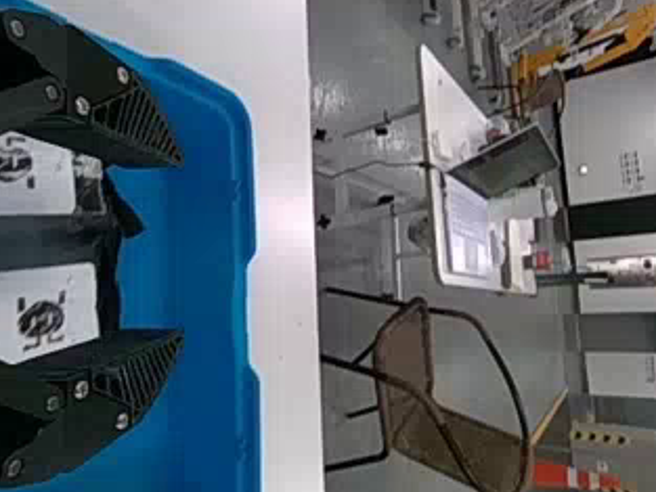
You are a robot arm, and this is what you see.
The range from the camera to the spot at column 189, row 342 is thirteen inches.
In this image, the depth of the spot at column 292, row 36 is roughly twenty-one inches.
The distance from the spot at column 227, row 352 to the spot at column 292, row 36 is fifteen inches.
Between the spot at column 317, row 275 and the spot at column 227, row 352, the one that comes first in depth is the spot at column 227, row 352.
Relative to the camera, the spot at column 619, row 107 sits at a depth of two hundred eighty-one inches.
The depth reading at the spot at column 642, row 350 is two hundred seventy-five inches.
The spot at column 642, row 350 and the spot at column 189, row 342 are three hundred thirty-four inches apart.
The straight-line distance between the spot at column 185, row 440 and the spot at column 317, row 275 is sixty-one inches.
